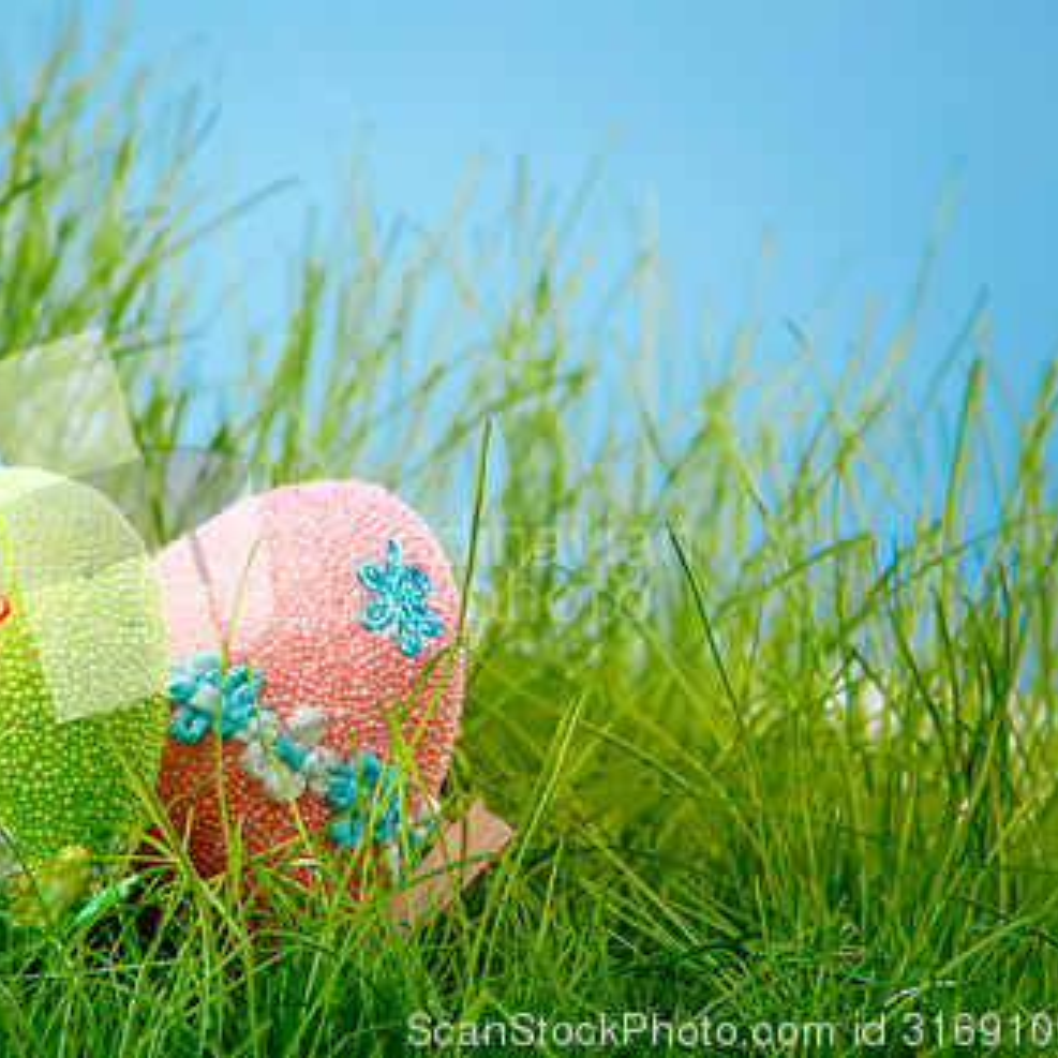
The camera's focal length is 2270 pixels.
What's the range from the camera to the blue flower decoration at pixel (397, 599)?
30.3 cm
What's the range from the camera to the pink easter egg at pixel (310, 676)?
29.7 cm
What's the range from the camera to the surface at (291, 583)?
30.2 cm
